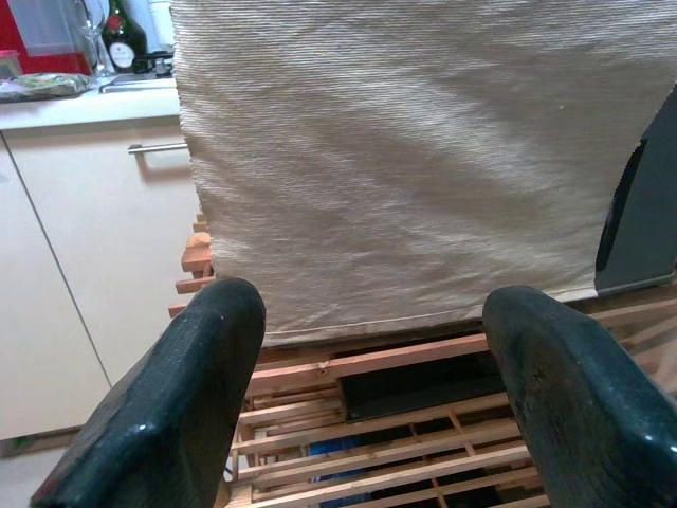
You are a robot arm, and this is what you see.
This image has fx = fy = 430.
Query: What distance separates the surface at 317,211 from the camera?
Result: 301 mm
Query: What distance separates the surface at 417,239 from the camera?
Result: 328 mm
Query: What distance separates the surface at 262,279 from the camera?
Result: 322 mm
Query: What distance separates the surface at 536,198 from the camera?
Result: 335 mm
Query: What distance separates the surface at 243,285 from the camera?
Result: 95 mm
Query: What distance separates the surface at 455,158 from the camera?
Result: 301 mm
